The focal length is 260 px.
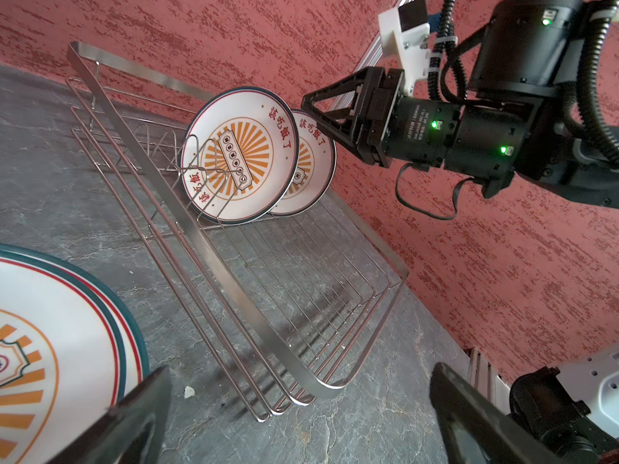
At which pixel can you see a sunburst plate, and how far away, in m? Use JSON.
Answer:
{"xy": [13, 341], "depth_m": 0.157}

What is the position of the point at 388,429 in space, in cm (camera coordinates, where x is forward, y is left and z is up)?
(32.1, -9.5, -22.4)

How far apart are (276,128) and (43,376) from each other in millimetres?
312

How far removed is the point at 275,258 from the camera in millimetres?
414

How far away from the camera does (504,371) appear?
652 millimetres

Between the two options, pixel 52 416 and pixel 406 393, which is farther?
pixel 406 393

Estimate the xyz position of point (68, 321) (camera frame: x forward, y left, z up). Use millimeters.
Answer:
(176, 168, -58)

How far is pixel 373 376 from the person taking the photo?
1.206 ft

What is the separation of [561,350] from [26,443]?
2.794 ft

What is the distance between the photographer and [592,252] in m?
0.561

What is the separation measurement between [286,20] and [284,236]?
44.7 cm

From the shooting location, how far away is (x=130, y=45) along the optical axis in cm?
42.9

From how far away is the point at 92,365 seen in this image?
16.9cm

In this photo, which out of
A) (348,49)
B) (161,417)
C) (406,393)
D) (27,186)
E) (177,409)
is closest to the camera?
(161,417)

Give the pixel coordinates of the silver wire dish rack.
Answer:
(214,257)

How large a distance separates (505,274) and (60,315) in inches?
31.37

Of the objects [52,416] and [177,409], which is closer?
[52,416]

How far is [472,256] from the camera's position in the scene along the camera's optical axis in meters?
0.679

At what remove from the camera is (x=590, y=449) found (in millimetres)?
294
